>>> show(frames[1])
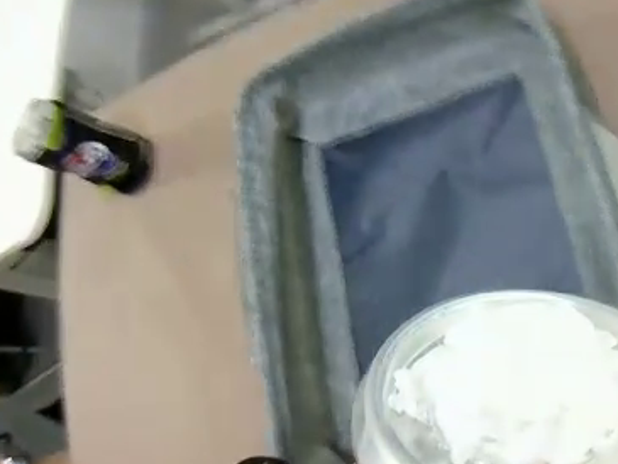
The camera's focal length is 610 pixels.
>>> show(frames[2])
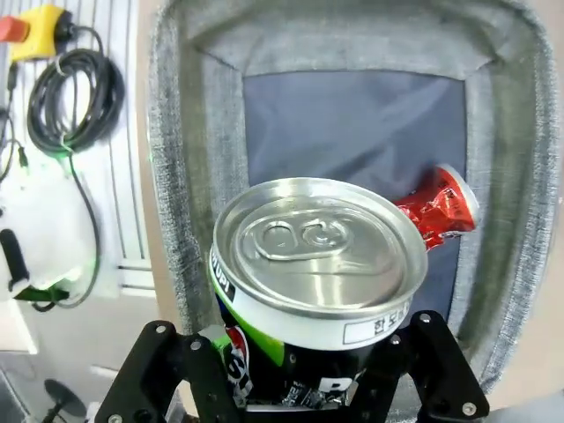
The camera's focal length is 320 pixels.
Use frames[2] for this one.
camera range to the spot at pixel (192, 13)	14.8 centimetres
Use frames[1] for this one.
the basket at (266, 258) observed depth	39.3 centimetres
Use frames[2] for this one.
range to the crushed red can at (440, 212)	17.2 centimetres
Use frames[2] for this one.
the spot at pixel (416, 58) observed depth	18.9 centimetres
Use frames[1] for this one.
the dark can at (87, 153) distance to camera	51.5 centimetres
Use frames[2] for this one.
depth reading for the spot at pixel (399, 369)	8.9 centimetres
